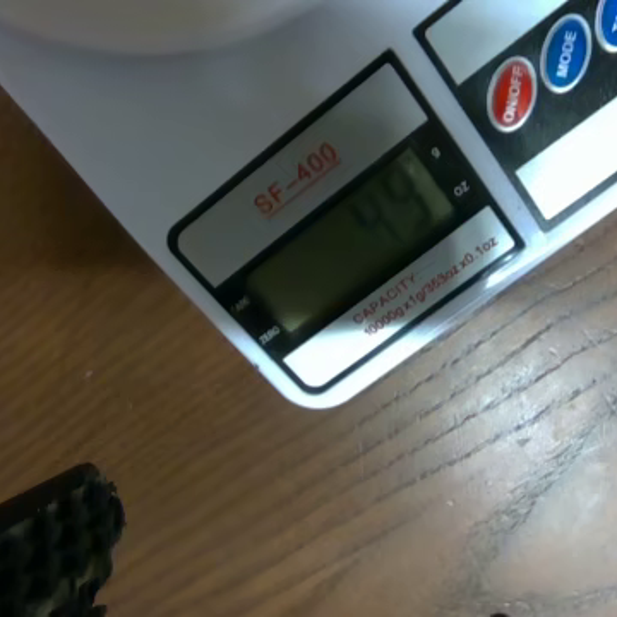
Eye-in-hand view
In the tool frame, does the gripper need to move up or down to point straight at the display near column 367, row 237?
Up

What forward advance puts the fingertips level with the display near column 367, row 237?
Around 58 mm

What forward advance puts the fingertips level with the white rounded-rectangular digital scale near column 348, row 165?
Around 60 mm

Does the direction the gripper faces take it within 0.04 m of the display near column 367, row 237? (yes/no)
Yes

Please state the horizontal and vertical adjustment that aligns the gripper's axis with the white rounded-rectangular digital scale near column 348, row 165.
7 mm left, then 45 mm up

